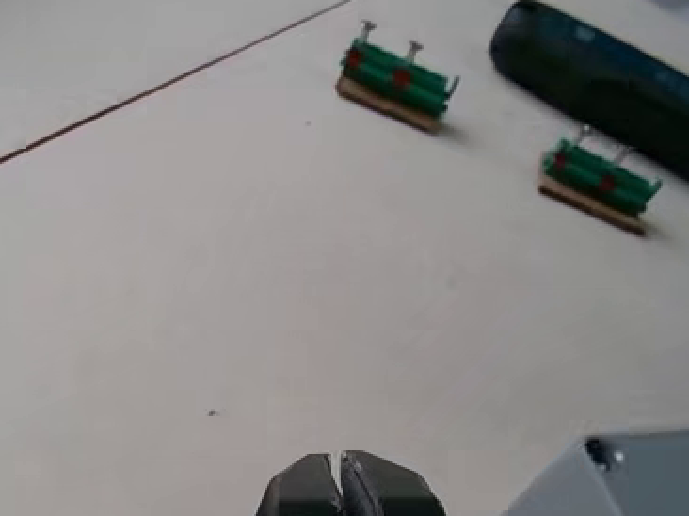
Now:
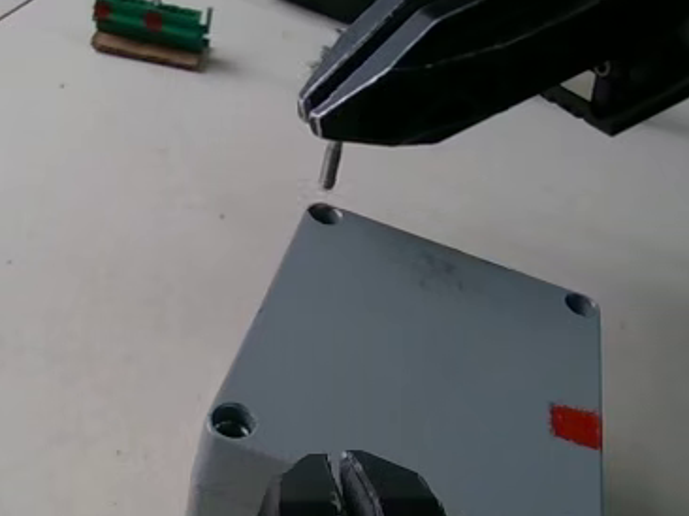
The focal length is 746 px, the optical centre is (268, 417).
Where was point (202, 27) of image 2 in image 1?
[445, 93]
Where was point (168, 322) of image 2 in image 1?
[401, 392]
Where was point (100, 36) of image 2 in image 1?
[345, 82]
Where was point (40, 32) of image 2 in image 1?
[283, 65]
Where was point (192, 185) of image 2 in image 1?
[424, 251]
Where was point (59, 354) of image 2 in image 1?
[296, 404]
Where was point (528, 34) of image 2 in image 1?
out of view
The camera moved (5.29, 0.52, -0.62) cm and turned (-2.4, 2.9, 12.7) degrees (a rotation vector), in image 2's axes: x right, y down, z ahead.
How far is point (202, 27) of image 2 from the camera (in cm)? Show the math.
Match in image 1: (445, 93)
Lens distortion: small
Corrected for the turn = (445, 93) rotated by (2.4, -2.9, -12.7) degrees = (329, 31)
Disparity in x = 329 - 202 = 127 px
Pixels from centre = 329 - 268 = 61 px
Depth = (focal length * move right - pixels from centre * move ahead) / disparity = (746 * 5.29 - 61 * (-0.62)) / 127 = (3946.34 - (-37.82)) / 127 = 3984.16 / 127 = 31.4 cm
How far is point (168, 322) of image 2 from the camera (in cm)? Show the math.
Match in image 1: (401, 392)
Lens distortion: small
Corrected for the turn = (401, 392) rotated by (2.4, -2.9, -12.7) degrees = (351, 337)
Disparity in x = 351 - 168 = 183 px
Pixels from centre = 351 - 268 = 83 px
Depth = (focal length * move right - pixels from centre * move ahead) / disparity = (746 * 5.29 - 83 * (-0.62)) / 183 = (3946.34 - (-51.46)) / 183 = 3997.8 / 183 = 21.8 cm
